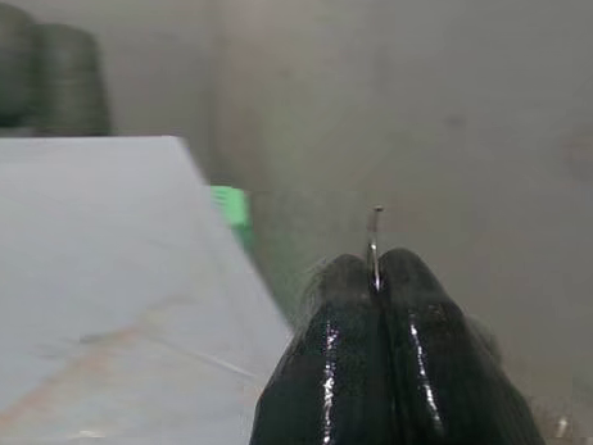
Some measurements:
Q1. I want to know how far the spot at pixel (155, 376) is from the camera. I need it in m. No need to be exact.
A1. Approximately 0.28m.

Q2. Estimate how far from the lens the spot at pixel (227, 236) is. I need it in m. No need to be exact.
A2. Close to 0.49m.

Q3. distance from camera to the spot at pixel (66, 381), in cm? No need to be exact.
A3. About 28cm.

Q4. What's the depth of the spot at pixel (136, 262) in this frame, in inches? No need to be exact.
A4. Roughly 17in.

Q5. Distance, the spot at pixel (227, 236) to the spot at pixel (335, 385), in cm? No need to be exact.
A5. Approximately 43cm.

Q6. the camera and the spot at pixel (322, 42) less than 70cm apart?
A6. no

